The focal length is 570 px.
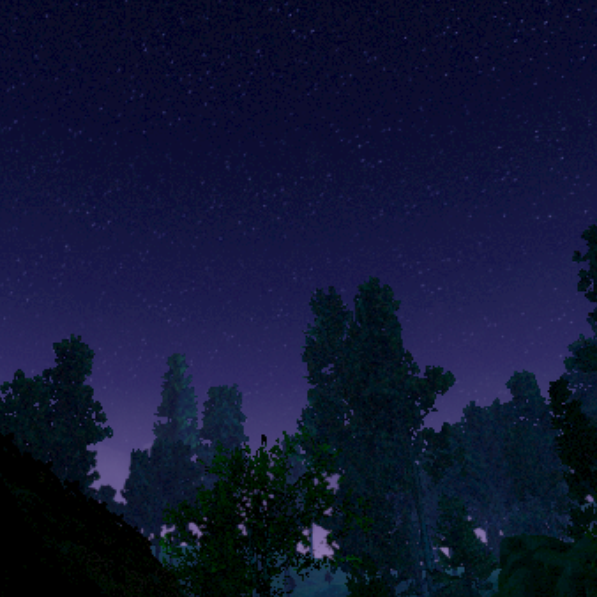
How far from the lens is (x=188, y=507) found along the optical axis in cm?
3686

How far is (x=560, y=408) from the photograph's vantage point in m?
66.9

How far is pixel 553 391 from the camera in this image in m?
68.7

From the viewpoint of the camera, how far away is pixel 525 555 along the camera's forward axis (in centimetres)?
6083

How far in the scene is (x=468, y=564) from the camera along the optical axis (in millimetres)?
81737

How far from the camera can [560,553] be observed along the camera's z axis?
57011 mm

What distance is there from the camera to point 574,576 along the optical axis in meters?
53.0
